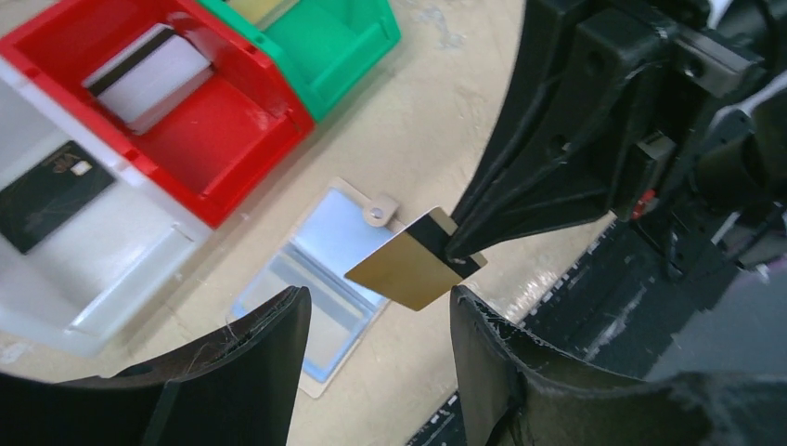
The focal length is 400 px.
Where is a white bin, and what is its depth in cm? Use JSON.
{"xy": [112, 251], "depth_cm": 31.9}
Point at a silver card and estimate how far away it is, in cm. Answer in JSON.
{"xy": [153, 73], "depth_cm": 33.7}
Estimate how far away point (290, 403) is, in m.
0.122
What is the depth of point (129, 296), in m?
0.281
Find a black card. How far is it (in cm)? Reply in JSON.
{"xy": [52, 191], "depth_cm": 31.9}
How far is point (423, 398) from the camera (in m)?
0.330
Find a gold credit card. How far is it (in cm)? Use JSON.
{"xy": [408, 268], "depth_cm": 19.6}
